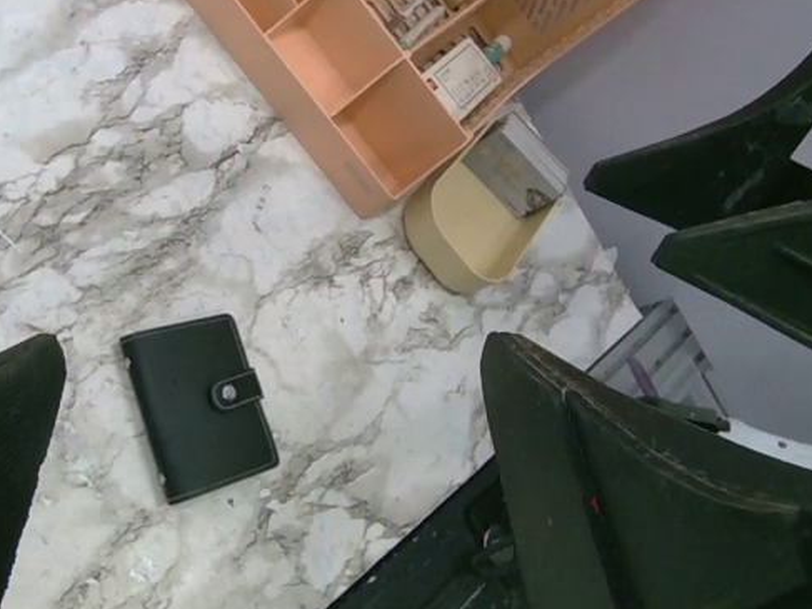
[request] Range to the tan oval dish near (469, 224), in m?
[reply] 0.658 meters.
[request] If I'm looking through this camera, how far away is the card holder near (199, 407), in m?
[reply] 0.448 meters.
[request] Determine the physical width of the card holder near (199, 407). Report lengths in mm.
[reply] 76 millimeters.
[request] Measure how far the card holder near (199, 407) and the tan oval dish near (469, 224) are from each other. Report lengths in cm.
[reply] 32.4 centimeters.
